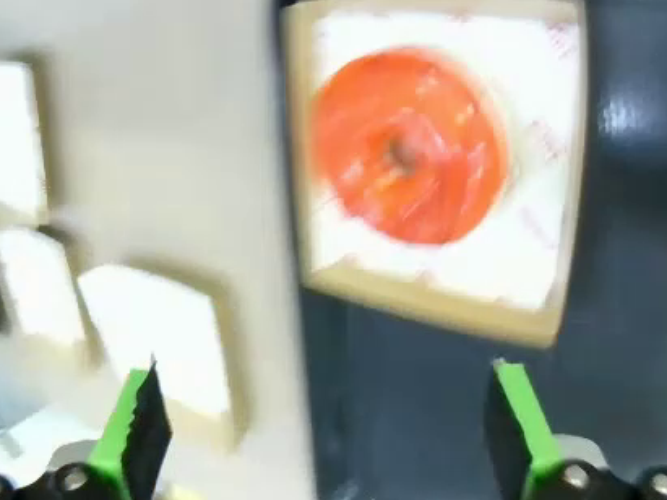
How far apart, point to point, are the red donut seen at (408, 146) and the point at (268, 310)? I need it in centimeters. Round it.
I get 18 cm.
What's the 3D distance the point at (231, 26) to the point at (341, 482)? I need it in centimeters. Round it.
~31 cm
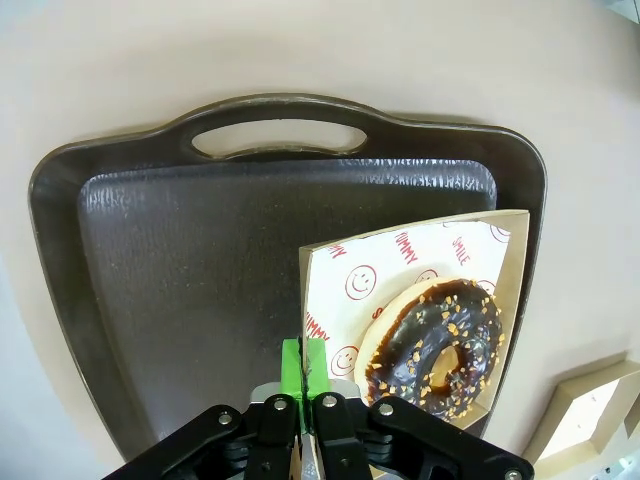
How far apart, point to point, are the point at (176, 50) and the point at (620, 288)? I need it in centimeters. Round it.
I get 38 cm.
What's the 3D distance the point at (281, 134) to the point at (391, 75)? I need it in centimeters. Round it.
~7 cm
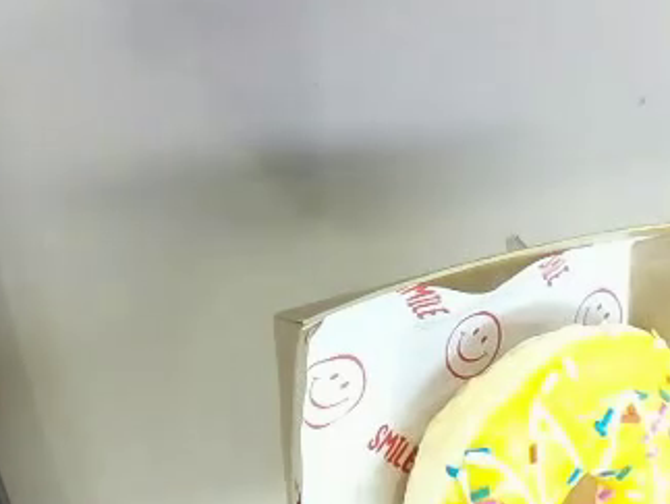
How far apart, point to point, are the point at (461, 137) and the point at (79, 69)? I need it in centimeters. Round it.
I get 17 cm.
What's the 3D distance the point at (374, 241) to the point at (581, 117)? I need it in centimeters. Round it.
~12 cm
